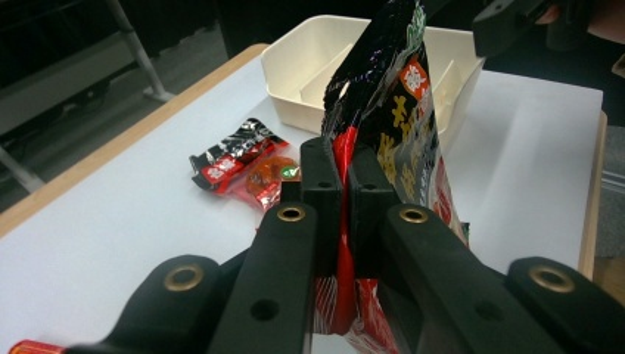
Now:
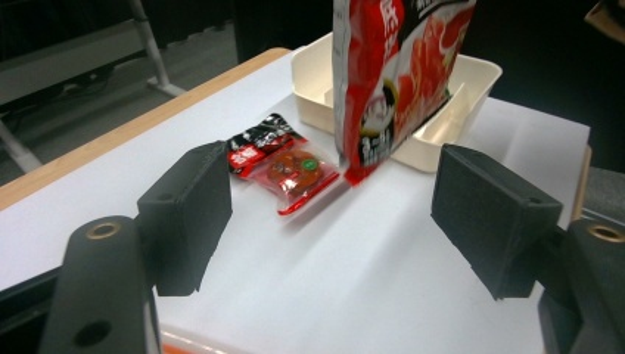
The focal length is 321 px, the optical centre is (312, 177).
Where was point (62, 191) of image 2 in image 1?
[35, 228]
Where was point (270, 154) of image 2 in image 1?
[249, 163]
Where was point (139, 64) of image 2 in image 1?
[134, 75]
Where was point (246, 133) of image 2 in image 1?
[223, 143]
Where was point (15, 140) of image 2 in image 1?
[21, 168]
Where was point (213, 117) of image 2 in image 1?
[189, 129]
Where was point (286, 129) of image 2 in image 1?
[265, 133]
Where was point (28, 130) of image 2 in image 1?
[33, 156]
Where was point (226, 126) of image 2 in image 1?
[203, 136]
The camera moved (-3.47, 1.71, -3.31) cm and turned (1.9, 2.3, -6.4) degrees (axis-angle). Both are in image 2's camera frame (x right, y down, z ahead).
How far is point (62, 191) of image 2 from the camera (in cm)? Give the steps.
Match in image 1: (35, 228)
Lens distortion: small
With the camera's turn undone = (35, 228) rotated by (-1.9, -2.3, 6.4) degrees = (6, 208)
Disparity in x = 6 - 62 = -56 px
Pixels from centre = 6 - 312 = -306 px
Depth = (focal length * move right - pixels from centre * move ahead) / disparity = (321 * (-3.47) - (-306) * (-3.31)) / (-56) = (-1113.87 - 1012.86) / (-56) = -2126.73 / (-56) = 38.0 cm
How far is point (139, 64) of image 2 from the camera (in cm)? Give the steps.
Match in image 1: (134, 75)
Lens distortion: small
With the camera's turn undone = (134, 75) rotated by (-1.9, -2.3, 6.4) degrees = (131, 64)
Disparity in x = 131 - 139 = -8 px, too small to triangulate
Depth: about 210.5 cm
